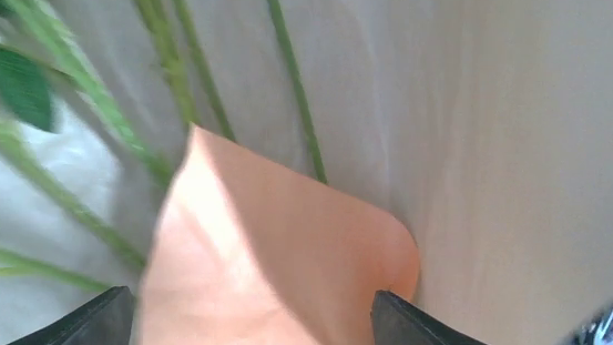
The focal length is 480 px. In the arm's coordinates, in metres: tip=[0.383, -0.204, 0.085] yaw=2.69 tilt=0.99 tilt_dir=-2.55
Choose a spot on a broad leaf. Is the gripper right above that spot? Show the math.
Broad leaf: at (14, 75)
Going straight down, the gripper lands at: (157, 272)
Offset right in the picture: about -0.055 m
Offset up in the picture: about 0.074 m
Picture right, in the arm's axes = (cos(yaw), sin(yaw)) = (cos(2.69), sin(2.69)) = (-0.900, 0.436)
Picture up, in the arm's axes = (-sin(yaw), cos(yaw)) = (-0.436, -0.900)
Move = offset right * picture right + offset up * picture up = -0.055 * (-0.900, 0.436) + 0.074 * (-0.436, -0.900) = (0.017, -0.091) m
Target = tip + move = (0.383, -0.204) + (0.017, -0.091) = (0.400, -0.295) m
Distance to move = sqrt(0.017^2 + (-0.091)^2) = 0.093 m
Lined up (within 0.02 m)? 0.093 >= 0.02, so no
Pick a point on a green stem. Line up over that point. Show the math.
Green stem: at (318, 165)
Going straight down, the gripper lands at: (157, 272)
Offset right in the picture: about 0.093 m
Offset up in the picture: about 0.049 m
Picture right, in the arm's axes = (cos(yaw), sin(yaw)) = (cos(2.69), sin(2.69)) = (-0.900, 0.436)
Picture up, in the arm's axes = (-sin(yaw), cos(yaw)) = (-0.436, -0.900)
Move = offset right * picture right + offset up * picture up = 0.093 * (-0.900, 0.436) + 0.049 * (-0.436, -0.900) = (-0.105, -0.004) m
Target = tip + move = (0.383, -0.204) + (-0.105, -0.004) = (0.278, -0.208) m
Distance to move = sqrt((-0.105)^2 + (-0.004)^2) = 0.105 m
Lined up before moving (within 0.02 m)? 0.105 >= 0.02, so no
